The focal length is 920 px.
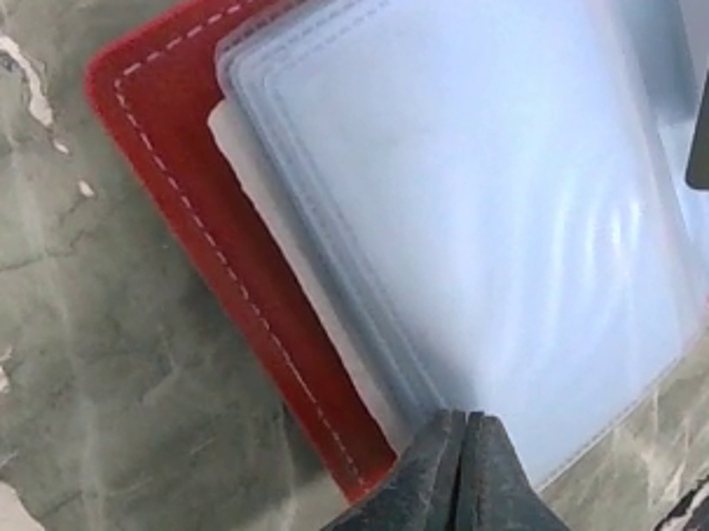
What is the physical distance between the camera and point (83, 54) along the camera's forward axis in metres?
0.116

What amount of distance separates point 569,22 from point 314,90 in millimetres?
43

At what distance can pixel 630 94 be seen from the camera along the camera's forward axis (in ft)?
0.481

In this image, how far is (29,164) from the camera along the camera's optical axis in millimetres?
116

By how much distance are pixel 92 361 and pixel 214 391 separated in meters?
0.018

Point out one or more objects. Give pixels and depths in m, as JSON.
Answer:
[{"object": "card holder", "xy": [464, 178], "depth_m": 0.134}]

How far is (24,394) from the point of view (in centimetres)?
12.3

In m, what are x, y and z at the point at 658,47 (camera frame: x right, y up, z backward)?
(0.051, 0.037, -0.150)

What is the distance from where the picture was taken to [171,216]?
0.121 meters

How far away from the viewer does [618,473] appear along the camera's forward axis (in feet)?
0.631

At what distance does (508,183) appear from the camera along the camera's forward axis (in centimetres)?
13.8

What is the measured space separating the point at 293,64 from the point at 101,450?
0.058 m

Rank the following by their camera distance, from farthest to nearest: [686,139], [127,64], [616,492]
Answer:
[616,492], [686,139], [127,64]

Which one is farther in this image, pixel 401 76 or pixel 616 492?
pixel 616 492

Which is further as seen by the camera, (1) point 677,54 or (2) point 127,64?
(1) point 677,54

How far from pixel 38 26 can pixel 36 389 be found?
0.045 meters

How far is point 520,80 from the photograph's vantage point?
134 millimetres

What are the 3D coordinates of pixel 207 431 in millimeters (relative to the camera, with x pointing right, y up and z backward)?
(-21, -24, -138)
